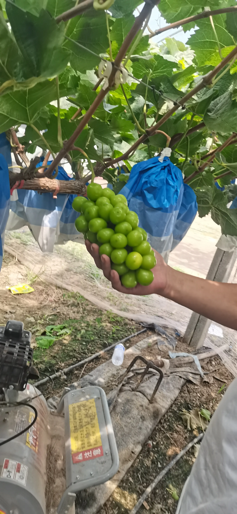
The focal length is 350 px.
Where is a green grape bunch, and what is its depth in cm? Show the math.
Position in the image: (115, 234)
Opposite edges: (87, 186), (149, 283)
Size in the image = sqrt((149 - 87)^2 + (283 - 186)^2) = 115 px
Real size: about 18.5 cm
Depth = focal length * real size / size in the image = 350 * 18.5 / 115 = 56.3 cm
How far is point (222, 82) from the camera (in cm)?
63.9
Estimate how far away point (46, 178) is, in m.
0.675
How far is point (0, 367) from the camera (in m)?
0.725
